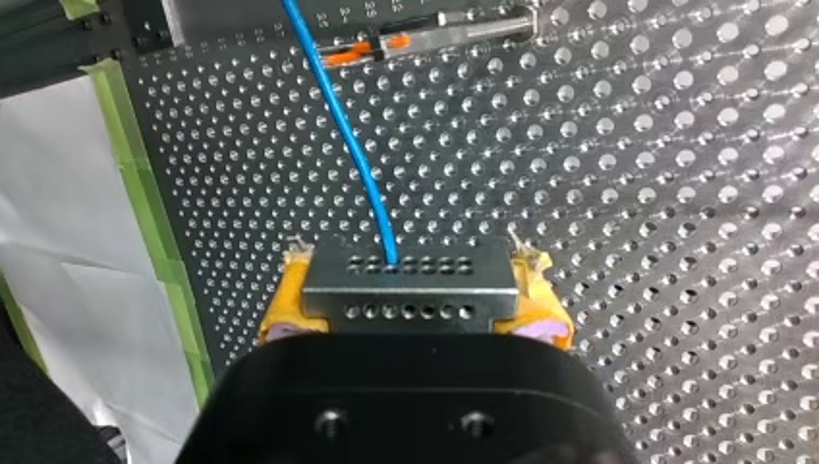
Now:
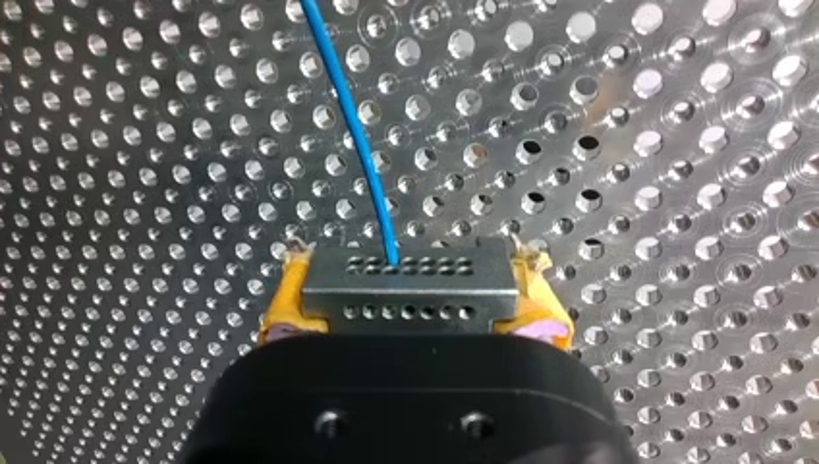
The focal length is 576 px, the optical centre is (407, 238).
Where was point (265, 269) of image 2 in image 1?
hidden
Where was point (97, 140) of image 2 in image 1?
hidden
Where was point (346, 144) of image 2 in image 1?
hidden
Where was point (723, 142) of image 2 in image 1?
[733, 393]
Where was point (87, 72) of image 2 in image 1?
hidden
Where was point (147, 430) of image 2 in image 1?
out of view
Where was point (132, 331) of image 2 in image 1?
hidden
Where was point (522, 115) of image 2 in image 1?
[618, 356]
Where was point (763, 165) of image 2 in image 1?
[757, 410]
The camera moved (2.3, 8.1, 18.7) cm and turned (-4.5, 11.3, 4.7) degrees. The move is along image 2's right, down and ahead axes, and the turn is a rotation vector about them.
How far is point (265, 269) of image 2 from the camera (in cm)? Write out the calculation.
Match in image 1: hidden, so can't triangulate
Estimated depth ~ 28.3 cm
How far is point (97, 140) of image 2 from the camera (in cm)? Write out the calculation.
Match in image 1: hidden, so can't triangulate
Estimated depth ~ 27.8 cm
